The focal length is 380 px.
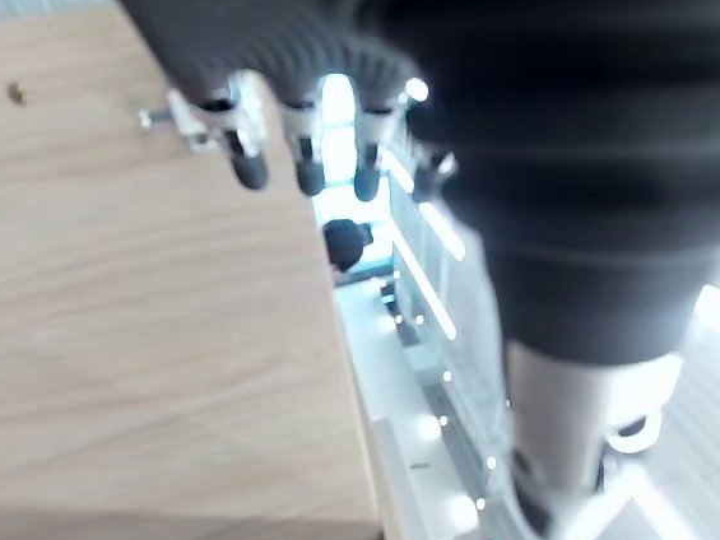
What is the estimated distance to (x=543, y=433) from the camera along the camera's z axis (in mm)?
60

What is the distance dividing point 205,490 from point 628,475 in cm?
23.6

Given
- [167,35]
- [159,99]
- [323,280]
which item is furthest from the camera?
[323,280]

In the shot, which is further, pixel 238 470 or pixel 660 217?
pixel 238 470

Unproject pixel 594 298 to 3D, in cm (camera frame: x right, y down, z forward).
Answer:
(3.2, 0.4, 5.2)

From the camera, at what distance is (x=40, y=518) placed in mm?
219

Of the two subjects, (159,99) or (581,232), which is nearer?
(581,232)

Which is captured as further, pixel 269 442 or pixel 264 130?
pixel 269 442

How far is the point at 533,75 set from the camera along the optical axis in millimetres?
43

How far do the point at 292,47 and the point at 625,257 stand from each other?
58 millimetres

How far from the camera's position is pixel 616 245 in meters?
0.047

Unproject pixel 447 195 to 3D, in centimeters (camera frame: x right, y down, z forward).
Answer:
(1.4, -1.2, 6.2)

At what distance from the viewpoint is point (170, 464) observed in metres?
0.218

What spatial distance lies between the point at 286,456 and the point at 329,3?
23.8 centimetres

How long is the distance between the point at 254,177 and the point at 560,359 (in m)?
0.115

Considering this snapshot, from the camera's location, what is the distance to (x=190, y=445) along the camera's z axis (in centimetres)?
21.4

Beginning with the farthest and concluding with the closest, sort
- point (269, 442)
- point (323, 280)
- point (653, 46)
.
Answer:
point (269, 442) > point (323, 280) > point (653, 46)

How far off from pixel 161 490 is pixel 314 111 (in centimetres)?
23.6

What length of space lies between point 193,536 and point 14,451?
11.9cm

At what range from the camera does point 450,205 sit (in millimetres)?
61

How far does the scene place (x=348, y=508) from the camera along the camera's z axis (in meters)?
0.267

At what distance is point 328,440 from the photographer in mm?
232

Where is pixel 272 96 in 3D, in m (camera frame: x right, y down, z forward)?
(-0.034, -0.066, 0.147)
